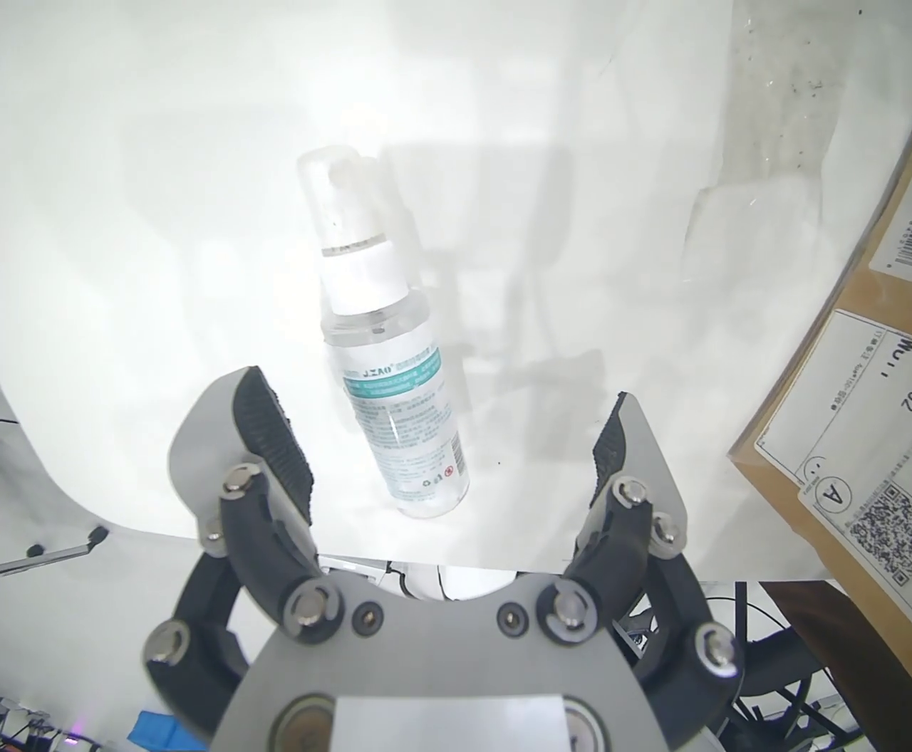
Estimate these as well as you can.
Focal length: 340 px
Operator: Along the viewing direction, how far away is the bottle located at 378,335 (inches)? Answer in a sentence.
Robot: From the viewpoint of this photo, the bottle located at 378,335 is 4.4 in away.
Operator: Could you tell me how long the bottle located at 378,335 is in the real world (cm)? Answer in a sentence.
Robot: Physically, the bottle located at 378,335 is about 14.3 cm in length.
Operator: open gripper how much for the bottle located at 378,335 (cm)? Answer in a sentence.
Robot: The physical width of the bottle located at 378,335 comes out to 3.5 cm.
